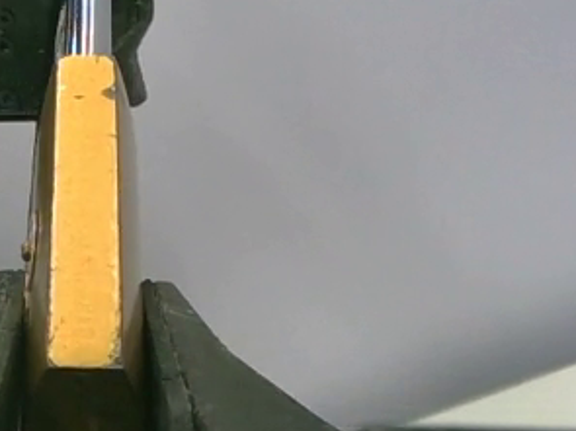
Input: I need to know: is the point at (241, 102) over 43 cm from the camera?
Output: yes
Input: For the log: distance between the point at (397, 98) and the point at (196, 274)? Use centimeters.
Output: around 23.6 cm
Input: Where along the depth axis is the point at (245, 201), counting from the camera? Use centimeters.
Output: around 77.3 cm
Input: How much farther off is the point at (196, 274) than the point at (157, 355)? Use centimeters.
Output: around 68.4 cm
Input: The point at (282, 293) — depth? Use centimeters.
Output: around 81.4 cm
Input: is the point at (397, 98) further away than 37 cm from cam
Output: yes
Input: Based on this photo, what's the distance between the point at (524, 51) and the point at (282, 293)? Use centimeters.
Output: around 29.6 cm
Input: Is the point at (524, 51) less than 100 cm from the camera?
Output: yes
